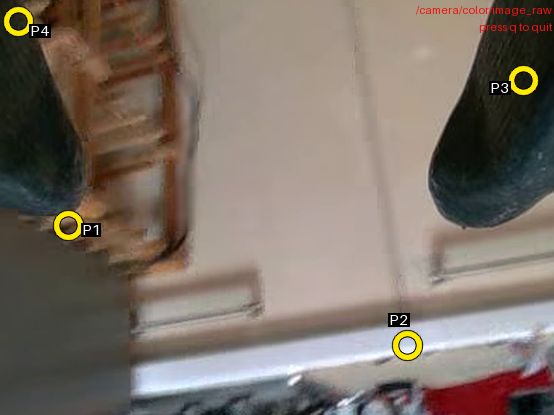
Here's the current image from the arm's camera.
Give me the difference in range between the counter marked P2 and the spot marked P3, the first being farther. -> 0.605 m
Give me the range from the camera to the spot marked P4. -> 0.088 m
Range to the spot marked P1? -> 0.660 m
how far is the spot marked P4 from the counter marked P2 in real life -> 0.646 m
